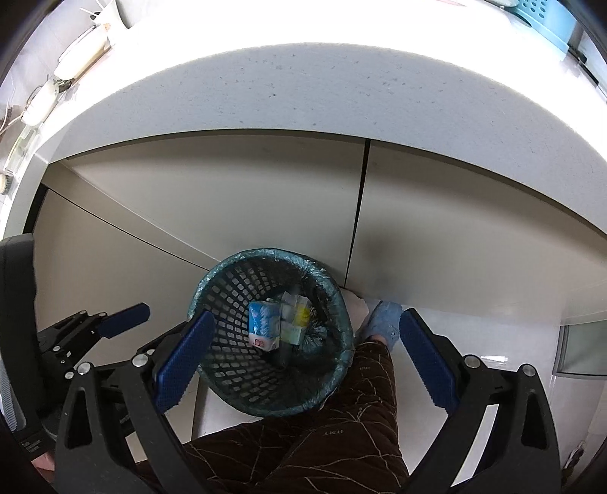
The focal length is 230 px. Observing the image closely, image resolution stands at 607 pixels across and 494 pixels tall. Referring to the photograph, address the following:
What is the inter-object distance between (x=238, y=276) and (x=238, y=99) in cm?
39.0

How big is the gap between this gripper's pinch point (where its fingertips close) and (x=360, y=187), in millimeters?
83

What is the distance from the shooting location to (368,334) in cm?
75.0

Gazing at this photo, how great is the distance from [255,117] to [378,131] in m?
0.046

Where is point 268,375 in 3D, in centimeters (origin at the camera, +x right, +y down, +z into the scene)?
(-8.8, 27.7, 45.1)

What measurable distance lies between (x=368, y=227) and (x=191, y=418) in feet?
3.293

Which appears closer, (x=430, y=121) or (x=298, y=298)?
(x=430, y=121)

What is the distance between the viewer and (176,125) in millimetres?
86

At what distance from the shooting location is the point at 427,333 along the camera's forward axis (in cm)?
8.3

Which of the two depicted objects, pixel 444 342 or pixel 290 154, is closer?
pixel 444 342

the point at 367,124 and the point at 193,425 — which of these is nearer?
the point at 367,124

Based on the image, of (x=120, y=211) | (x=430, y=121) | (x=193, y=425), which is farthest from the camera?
(x=193, y=425)

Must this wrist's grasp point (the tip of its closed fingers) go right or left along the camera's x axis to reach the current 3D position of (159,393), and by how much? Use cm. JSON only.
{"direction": "left", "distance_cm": 5.0}

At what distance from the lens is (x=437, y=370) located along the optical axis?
0.222 feet

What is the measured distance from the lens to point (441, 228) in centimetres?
16.2

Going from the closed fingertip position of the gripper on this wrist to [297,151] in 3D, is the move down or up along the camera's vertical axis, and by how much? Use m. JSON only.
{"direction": "up", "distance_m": 0.090}

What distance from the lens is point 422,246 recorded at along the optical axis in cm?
21.0

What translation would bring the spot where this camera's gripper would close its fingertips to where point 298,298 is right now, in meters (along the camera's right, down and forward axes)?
(-0.025, 0.087, 0.426)

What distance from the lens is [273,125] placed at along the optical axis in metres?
0.080

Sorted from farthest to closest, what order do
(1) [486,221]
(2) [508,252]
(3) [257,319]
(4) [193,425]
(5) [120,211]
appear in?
(4) [193,425] → (3) [257,319] → (5) [120,211] → (2) [508,252] → (1) [486,221]

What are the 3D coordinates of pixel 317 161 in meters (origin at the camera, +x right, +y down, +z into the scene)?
(0.005, -0.050, 0.129)

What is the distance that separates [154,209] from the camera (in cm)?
32.2

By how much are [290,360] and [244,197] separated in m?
0.443

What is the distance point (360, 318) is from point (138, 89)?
673 mm

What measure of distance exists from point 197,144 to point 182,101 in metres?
0.066

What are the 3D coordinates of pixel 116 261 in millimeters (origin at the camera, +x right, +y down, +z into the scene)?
(-392, 29, 358)

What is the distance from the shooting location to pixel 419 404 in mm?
657
